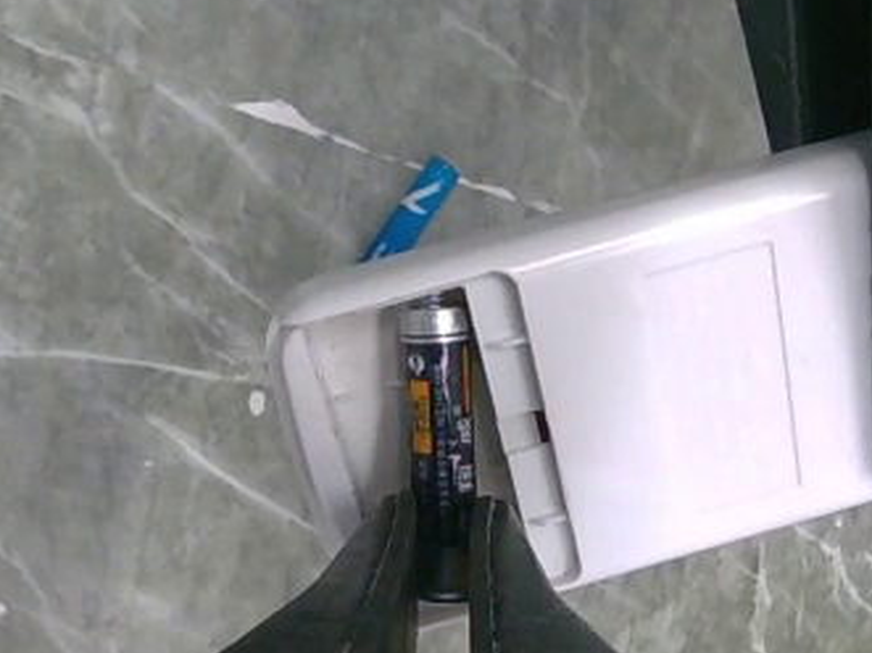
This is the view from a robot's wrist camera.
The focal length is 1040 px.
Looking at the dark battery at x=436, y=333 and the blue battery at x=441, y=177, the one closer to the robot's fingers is the dark battery.
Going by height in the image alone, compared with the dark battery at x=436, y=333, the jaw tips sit lower.
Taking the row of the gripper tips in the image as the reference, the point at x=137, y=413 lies above it.
